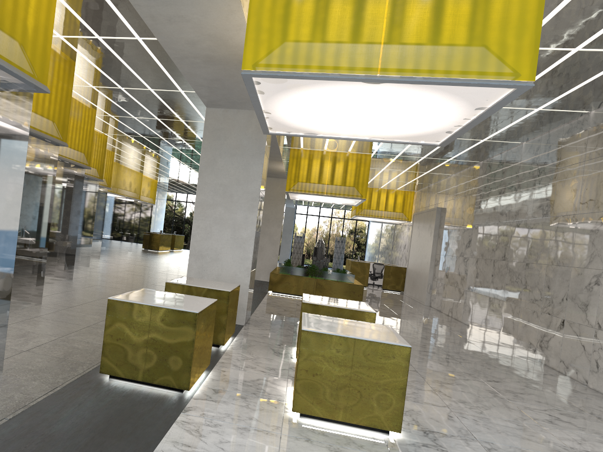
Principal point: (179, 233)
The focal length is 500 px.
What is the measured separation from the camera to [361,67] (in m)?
5.62

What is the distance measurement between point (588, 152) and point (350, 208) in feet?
118

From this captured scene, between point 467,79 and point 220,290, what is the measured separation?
5.52 metres

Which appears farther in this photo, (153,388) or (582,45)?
(582,45)

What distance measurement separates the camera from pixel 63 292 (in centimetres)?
1428

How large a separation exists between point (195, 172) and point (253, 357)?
2419cm

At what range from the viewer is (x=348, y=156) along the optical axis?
1950 cm

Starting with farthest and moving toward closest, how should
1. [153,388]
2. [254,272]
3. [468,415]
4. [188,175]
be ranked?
[188,175]
[254,272]
[468,415]
[153,388]

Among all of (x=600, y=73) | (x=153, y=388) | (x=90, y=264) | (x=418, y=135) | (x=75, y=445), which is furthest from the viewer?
(x=90, y=264)

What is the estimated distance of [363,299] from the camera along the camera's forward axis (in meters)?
22.4

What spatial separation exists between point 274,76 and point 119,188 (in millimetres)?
27682

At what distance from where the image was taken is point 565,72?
9.20m

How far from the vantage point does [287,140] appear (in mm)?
18513

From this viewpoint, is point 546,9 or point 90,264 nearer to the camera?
point 546,9

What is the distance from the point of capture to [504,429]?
22.7 feet

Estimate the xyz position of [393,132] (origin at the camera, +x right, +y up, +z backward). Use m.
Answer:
(3.43, 1.62, -8.05)

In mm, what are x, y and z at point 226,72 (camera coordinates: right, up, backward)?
(934, 3158, -9855)

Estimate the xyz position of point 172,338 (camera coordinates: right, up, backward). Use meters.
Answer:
(-0.09, -1.40, -6.71)

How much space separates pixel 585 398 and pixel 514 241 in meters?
6.51

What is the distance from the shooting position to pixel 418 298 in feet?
80.4

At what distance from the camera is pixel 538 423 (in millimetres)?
7368

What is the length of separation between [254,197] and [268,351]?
4.13m

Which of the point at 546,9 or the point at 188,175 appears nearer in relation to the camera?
the point at 546,9
